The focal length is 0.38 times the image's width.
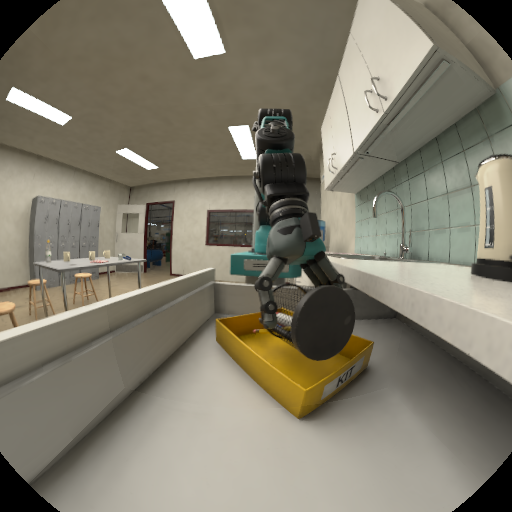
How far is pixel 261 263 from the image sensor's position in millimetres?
713

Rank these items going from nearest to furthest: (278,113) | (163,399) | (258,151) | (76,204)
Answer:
(163,399)
(258,151)
(278,113)
(76,204)

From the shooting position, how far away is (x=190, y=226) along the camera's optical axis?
500.2cm

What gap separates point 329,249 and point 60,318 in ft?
9.542

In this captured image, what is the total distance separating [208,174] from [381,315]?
507.2 centimetres

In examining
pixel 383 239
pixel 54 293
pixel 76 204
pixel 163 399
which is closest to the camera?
pixel 163 399

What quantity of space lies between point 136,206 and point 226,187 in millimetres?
2833

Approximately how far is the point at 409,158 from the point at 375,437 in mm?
1228

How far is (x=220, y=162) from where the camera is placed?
391.0 cm

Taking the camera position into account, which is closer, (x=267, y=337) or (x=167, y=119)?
(x=267, y=337)

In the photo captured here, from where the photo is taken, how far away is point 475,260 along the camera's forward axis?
0.373m

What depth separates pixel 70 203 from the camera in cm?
269.9

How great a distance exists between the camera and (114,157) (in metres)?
3.018

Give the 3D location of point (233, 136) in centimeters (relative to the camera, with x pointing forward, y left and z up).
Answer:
(277.3, 37.1, 196.8)

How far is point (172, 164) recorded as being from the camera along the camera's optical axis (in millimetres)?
3864

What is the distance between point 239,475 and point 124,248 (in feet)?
20.391

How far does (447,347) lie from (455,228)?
606 mm

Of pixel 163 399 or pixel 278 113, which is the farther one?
pixel 278 113

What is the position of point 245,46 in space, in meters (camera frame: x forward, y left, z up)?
(1.009, 0.094, 1.883)

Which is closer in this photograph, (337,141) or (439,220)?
(439,220)

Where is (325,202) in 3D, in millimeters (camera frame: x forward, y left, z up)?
(3005, -1154, 888)

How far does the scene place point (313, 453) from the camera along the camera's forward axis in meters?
0.099

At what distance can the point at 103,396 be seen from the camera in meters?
0.110
